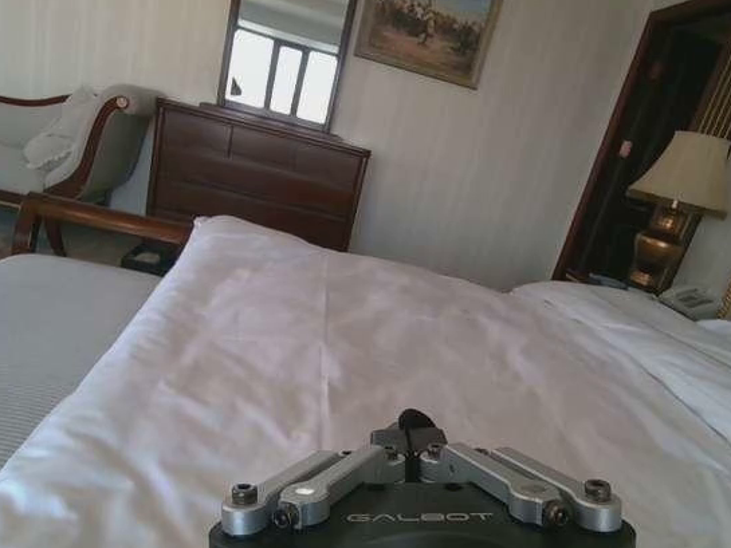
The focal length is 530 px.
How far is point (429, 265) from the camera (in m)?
3.675
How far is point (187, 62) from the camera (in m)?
3.072
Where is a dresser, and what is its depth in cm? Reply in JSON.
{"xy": [287, 178], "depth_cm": 291.7}
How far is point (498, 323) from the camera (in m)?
1.251
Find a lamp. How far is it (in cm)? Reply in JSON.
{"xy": [684, 182], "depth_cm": 224.1}
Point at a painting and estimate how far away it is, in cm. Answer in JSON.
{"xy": [428, 31], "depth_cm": 315.4}
